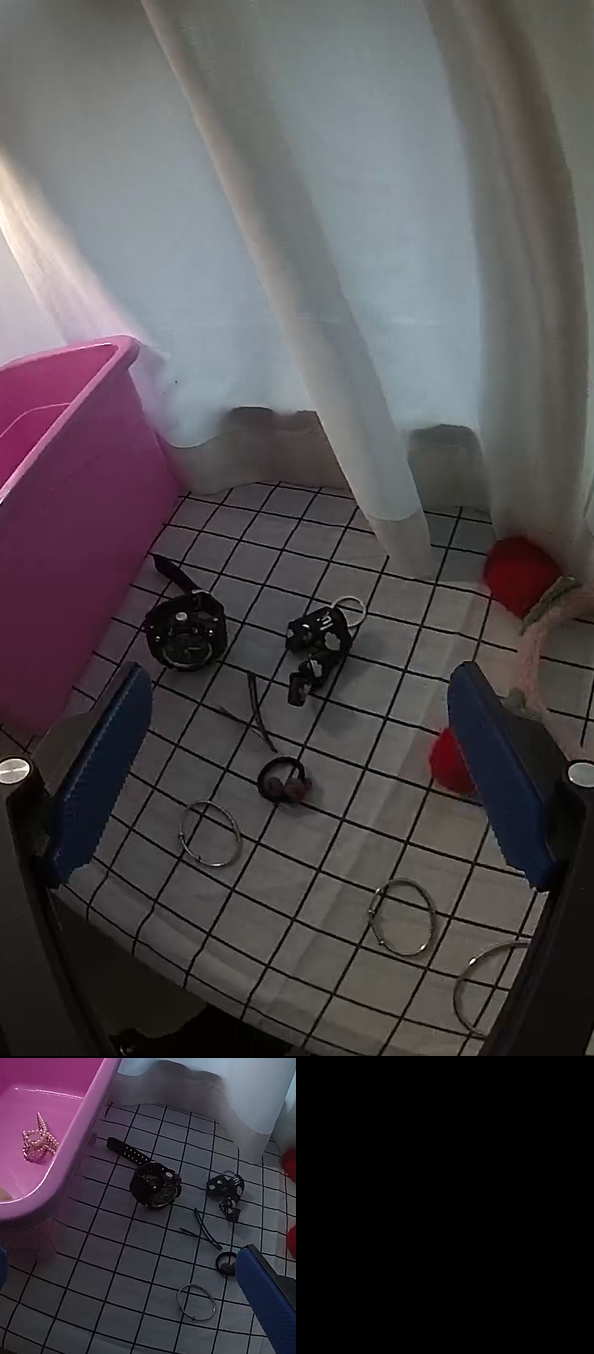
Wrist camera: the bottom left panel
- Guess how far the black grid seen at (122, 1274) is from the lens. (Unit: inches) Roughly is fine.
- The black grid seen at (122, 1274) sits about 14 in away.
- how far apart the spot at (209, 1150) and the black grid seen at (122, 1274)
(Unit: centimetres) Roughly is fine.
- Somewhere around 25 cm.
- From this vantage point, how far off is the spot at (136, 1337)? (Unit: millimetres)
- The spot at (136, 1337) sits about 311 mm away.
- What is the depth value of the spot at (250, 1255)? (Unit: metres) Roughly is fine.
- Its depth is about 0.11 m.
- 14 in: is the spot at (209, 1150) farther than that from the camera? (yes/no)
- yes
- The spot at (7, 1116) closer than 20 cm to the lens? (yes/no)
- no
